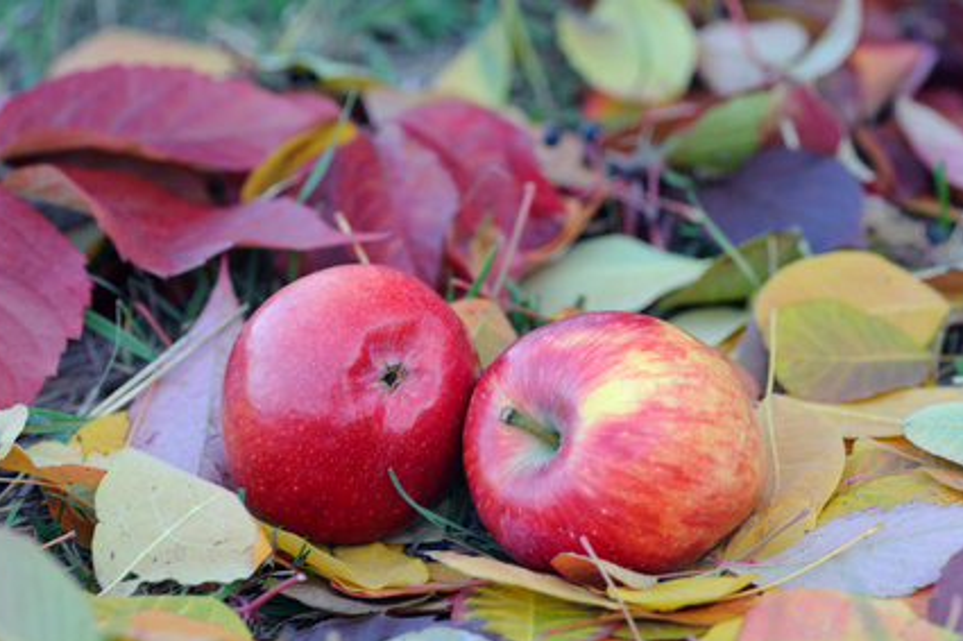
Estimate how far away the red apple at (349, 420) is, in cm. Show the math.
Edges: (349, 264), (349, 544)
Real size ~ 7.2 cm
Size in pixels = 544 - 264 = 280 px
Focal length ~ 2310 px
Depth = focal length * real size / size in pixels = 2310 * 7.2 / 280 = 59.4 cm
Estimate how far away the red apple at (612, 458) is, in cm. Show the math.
Edges: (462, 442), (763, 443)
Real size ~ 7.5 cm
Size in pixels = sqrt((763 - 462)**2 + (443 - 442)**2) = 301 px
Depth = focal length * real size / size in pixels = 2310 * 7.5 / 301 = 57.6 cm
